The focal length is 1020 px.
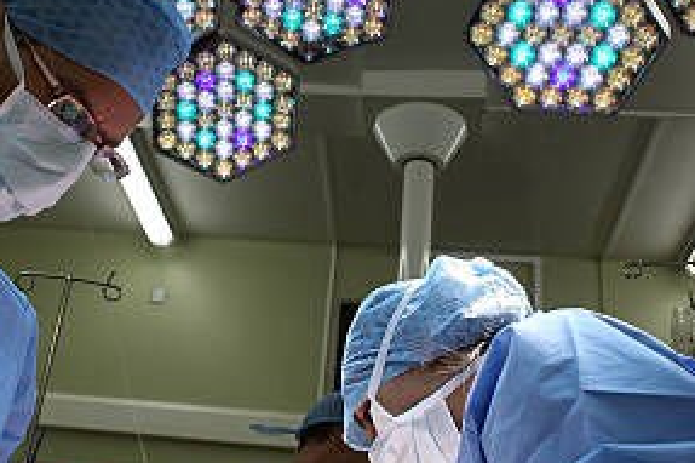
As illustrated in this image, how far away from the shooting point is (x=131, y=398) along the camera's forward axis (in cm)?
398

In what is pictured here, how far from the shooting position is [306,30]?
7.17 feet

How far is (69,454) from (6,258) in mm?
914

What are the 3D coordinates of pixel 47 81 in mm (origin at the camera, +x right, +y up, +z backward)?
(-388, 193, -1279)

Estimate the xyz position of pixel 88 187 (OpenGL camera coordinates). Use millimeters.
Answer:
(-1025, 172, -3957)

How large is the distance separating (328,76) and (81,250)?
1.62 metres

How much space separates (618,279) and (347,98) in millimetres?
1947

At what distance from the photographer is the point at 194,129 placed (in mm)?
2467

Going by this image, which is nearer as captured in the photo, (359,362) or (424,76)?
(359,362)

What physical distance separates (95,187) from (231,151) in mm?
1635

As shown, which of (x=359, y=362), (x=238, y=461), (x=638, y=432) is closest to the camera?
(x=638, y=432)

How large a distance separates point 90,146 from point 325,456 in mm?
1707

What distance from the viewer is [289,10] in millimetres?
2162

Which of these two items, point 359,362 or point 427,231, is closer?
point 359,362

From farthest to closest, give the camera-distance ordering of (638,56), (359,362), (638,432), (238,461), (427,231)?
(238,461) > (427,231) > (638,56) > (359,362) > (638,432)

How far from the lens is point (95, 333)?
4.12m

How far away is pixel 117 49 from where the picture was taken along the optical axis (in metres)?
1.32

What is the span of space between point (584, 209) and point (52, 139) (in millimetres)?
2931

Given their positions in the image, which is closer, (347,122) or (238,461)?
(347,122)

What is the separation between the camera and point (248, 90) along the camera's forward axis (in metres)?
2.38

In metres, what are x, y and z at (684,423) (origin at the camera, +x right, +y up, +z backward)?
(0.34, -0.19, -1.08)

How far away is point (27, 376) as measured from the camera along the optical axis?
53.9 inches

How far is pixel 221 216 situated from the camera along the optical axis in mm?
4155
